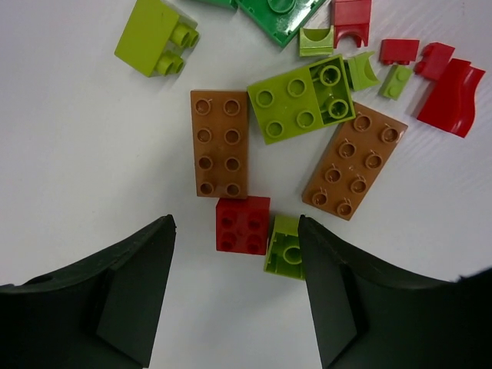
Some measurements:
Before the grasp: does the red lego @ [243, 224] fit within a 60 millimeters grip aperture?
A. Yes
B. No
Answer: A
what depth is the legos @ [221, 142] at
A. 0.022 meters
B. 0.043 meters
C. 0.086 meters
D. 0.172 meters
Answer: D
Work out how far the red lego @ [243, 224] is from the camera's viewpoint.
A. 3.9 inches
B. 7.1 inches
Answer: B
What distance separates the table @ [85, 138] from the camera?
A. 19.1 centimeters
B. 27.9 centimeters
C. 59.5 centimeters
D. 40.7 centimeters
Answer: A
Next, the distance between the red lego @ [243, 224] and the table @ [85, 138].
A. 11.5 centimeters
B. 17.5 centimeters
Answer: A
